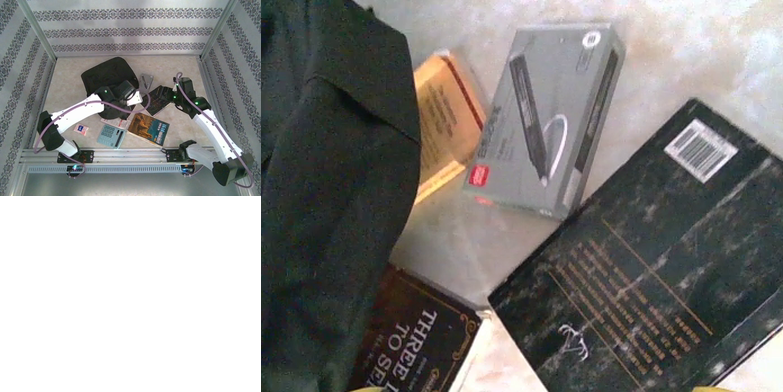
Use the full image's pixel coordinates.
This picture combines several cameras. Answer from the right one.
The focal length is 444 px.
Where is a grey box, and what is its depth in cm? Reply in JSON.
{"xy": [549, 114], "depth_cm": 32.5}
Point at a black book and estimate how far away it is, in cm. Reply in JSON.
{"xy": [673, 283], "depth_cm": 27.6}
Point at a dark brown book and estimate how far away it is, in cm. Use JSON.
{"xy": [420, 355], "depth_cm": 35.1}
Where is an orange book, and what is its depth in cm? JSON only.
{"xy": [449, 124], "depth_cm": 38.7}
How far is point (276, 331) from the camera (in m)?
0.254
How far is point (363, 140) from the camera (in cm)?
27.8
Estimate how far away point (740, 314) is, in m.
0.255
